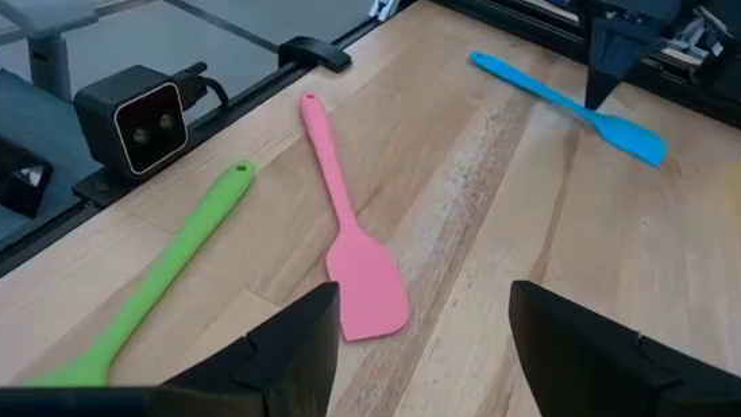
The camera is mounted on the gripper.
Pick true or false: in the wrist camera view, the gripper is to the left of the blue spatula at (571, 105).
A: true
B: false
A
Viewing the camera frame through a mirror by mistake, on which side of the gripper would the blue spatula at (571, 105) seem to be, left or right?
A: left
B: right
A
